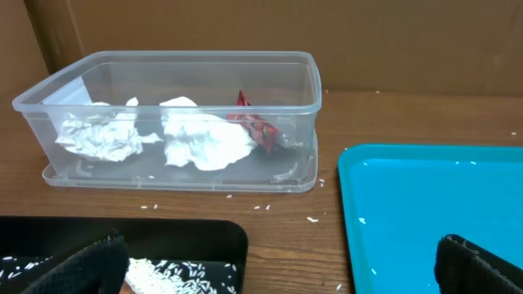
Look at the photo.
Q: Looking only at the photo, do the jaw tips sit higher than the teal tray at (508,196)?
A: no
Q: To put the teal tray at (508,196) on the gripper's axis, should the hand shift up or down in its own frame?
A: down
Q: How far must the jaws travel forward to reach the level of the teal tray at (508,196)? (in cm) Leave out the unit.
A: 21.3
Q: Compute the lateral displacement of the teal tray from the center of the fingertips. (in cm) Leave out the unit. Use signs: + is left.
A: -24.7
